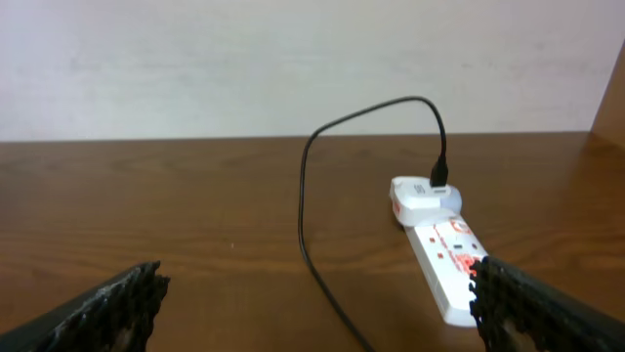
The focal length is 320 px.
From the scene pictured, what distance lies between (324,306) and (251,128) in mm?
410

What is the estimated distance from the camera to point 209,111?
1.957 feet

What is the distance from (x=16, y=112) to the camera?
0.590 metres

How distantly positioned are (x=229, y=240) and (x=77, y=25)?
461 mm

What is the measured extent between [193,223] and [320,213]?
0.524 ft

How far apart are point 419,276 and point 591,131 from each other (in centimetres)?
57.5

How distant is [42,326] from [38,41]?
2.205ft

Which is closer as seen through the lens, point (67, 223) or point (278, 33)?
point (67, 223)

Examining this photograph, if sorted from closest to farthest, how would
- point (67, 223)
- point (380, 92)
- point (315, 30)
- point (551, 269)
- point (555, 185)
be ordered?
point (551, 269), point (67, 223), point (555, 185), point (315, 30), point (380, 92)

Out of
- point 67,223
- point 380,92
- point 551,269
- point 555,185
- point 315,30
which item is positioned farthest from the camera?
point 380,92

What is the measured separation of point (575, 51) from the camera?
0.556 m

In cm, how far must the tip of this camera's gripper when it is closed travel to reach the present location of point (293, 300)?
21.4

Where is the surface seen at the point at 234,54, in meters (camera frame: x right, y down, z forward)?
(-0.129, -0.208, 0.547)

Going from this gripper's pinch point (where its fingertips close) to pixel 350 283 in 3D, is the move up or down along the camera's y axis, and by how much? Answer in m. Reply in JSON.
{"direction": "down", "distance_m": 0.071}

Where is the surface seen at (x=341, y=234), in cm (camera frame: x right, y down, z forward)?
(3.7, 6.9, 37.0)

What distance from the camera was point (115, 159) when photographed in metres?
0.562

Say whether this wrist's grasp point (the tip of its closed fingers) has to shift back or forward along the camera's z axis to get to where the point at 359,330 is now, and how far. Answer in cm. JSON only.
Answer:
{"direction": "forward", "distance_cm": 17.0}

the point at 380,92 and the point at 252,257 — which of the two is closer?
the point at 252,257

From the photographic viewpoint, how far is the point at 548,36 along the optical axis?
54.3 centimetres

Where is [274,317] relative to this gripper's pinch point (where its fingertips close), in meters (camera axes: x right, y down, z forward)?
(-0.030, 0.090, 0.183)

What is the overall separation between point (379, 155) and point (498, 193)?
0.186 metres

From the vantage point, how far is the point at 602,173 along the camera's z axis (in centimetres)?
47.2

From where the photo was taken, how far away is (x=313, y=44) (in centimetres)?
54.2

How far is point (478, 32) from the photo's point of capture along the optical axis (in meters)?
0.537

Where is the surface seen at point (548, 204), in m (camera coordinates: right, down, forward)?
(0.312, 0.040, 0.410)

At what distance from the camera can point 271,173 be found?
0.498 meters
